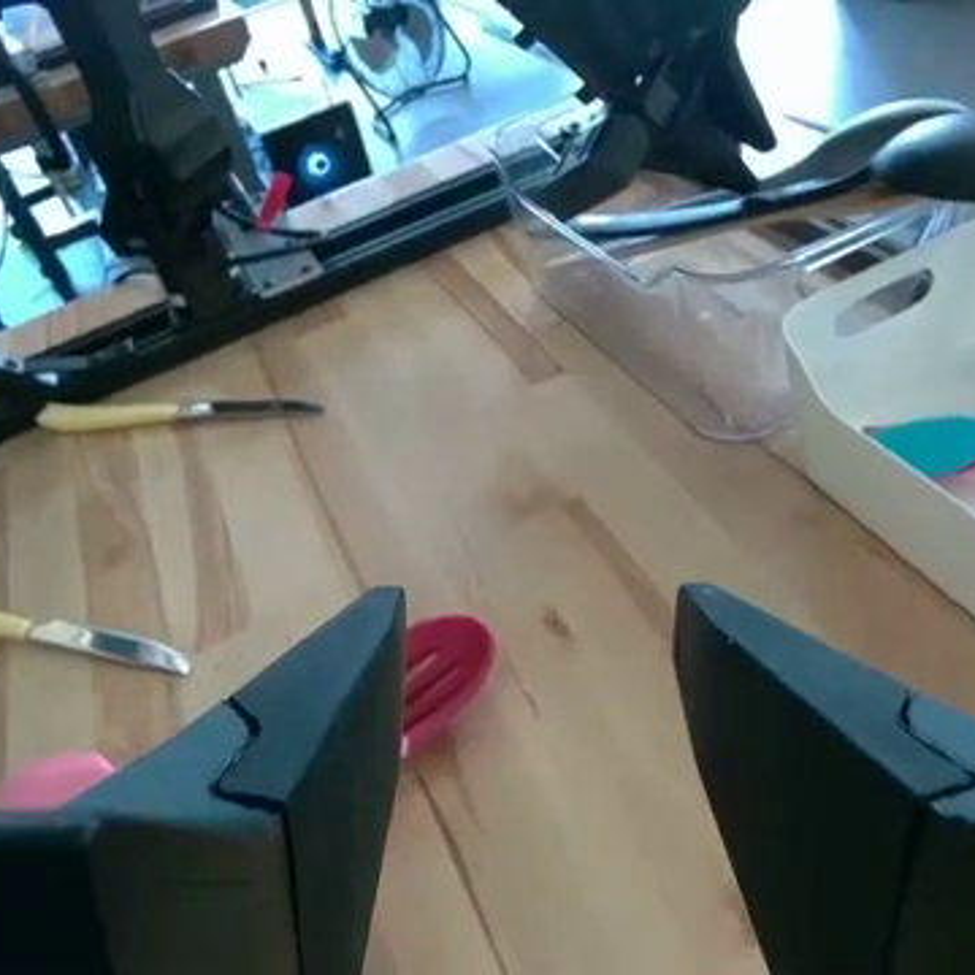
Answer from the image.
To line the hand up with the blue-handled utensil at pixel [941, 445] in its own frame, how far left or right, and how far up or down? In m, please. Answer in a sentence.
The in-plane displacement from the gripper axis to the blue-handled utensil at pixel [941, 445] amounts to 0.193 metres to the right and 0.065 metres down.
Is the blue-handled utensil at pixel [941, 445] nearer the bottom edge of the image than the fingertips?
No.
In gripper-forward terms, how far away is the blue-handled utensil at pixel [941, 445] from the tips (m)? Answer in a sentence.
Projected onto the approach axis, the distance from the fingertips to the blue-handled utensil at pixel [941, 445] comes to 0.269 metres.
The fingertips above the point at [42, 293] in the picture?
No.
